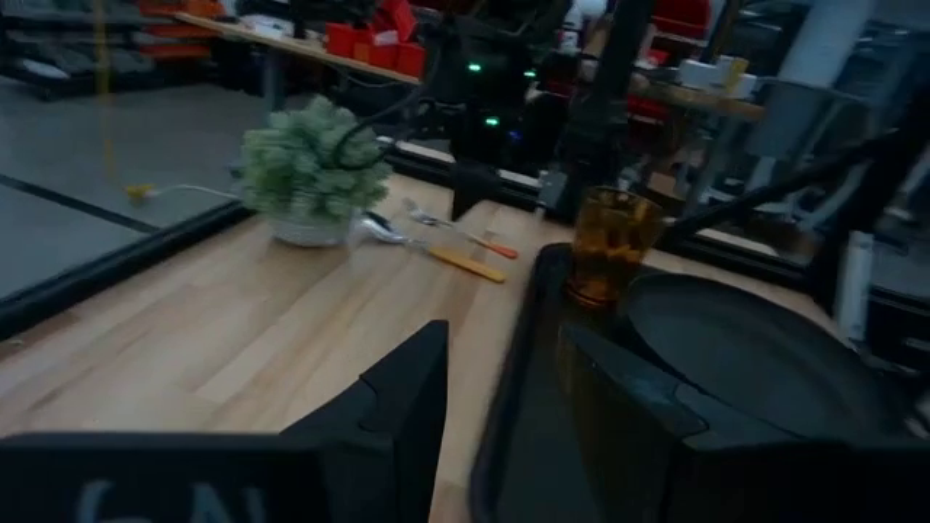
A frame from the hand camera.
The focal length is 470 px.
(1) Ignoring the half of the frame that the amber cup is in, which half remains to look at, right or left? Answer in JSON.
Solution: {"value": "left"}
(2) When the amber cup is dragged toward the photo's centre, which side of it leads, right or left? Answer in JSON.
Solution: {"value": "left"}
